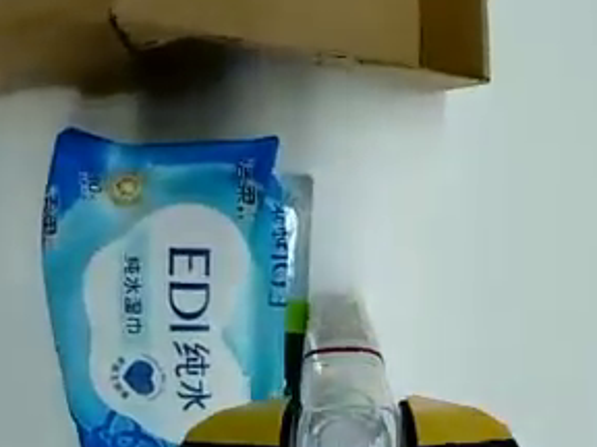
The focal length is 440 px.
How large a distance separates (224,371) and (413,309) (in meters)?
0.105

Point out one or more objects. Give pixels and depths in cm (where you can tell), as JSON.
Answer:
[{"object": "clear plastic bottle", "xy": [343, 425]}, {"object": "white table", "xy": [575, 73], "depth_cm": 21.9}]

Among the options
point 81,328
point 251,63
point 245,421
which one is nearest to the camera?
point 245,421

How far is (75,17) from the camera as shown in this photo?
12.6 cm

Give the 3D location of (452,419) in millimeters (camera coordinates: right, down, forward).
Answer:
(34, 46, 89)

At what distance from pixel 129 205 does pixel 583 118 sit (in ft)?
0.836

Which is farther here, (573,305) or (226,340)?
(573,305)

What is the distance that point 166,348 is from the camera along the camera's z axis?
17.6 cm

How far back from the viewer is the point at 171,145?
176mm

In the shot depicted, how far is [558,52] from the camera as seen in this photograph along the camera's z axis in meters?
0.218

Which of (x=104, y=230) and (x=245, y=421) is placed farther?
(x=104, y=230)

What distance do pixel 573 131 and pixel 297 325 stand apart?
0.197 metres

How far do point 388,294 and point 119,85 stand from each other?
0.602ft

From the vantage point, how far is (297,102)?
218mm

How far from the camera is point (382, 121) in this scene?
0.219m

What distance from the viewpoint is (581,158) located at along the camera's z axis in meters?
0.222

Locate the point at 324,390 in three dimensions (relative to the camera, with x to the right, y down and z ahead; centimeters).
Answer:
(0.7, 4.8, 12.0)

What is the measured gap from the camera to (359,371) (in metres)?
0.130
